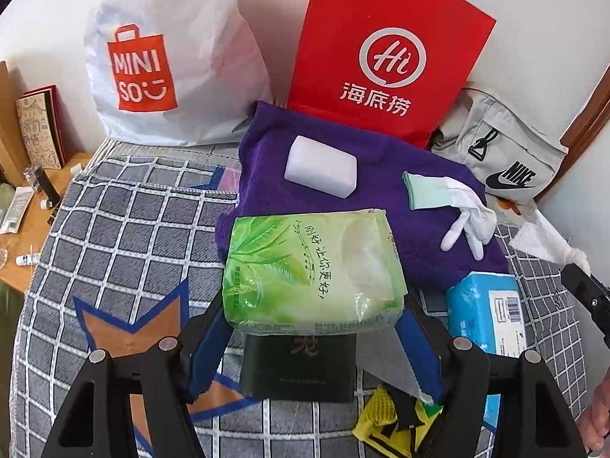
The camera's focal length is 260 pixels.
From the image, the width of the green soft tissue pack at (x=313, y=273) is estimated at 54 millimeters.
The span of the green soft tissue pack at (x=313, y=273) along its longest direction is 76 millimeters.
A straight line from the blue tissue pack at (x=484, y=310) to the purple towel at (x=384, y=157) would be 249 millimeters long.
The white Miniso bag at (x=177, y=72) and the green soft tissue pack at (x=313, y=273) are 229 millimeters apart.
The image puts the purple towel at a depth of 368 millimeters.
